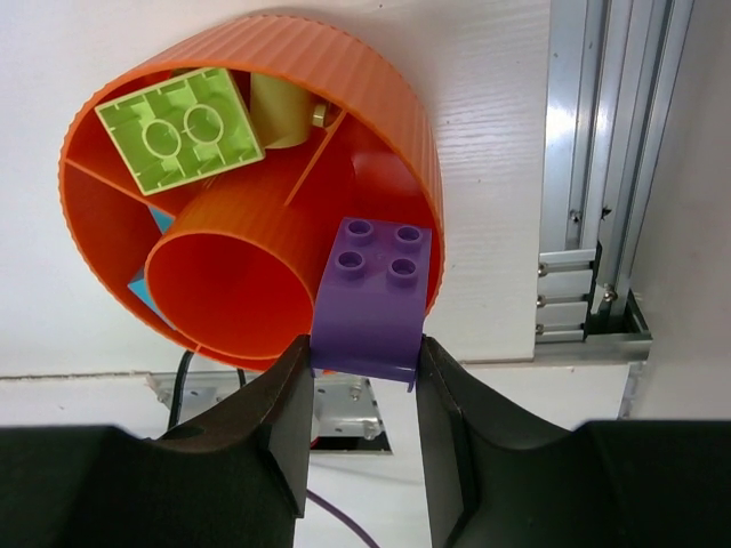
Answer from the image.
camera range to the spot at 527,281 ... 29 cm
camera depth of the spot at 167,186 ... 15 cm
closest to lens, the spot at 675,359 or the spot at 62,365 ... The spot at 675,359
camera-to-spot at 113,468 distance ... 4 cm
